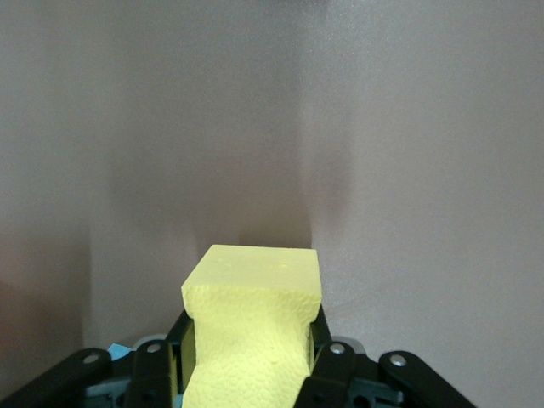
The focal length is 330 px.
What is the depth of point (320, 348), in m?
0.12
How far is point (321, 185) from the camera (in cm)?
19.7
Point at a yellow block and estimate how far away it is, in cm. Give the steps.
Location: (252, 297)
Edges: (195, 326), (308, 326)
Size in the image = 308 - 195 = 113 px
True size ~ 4.7 cm
Depth = focal length * true size / size in the image = 330 * 4.7 / 113 = 13.7 cm
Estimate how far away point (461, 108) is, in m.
0.19
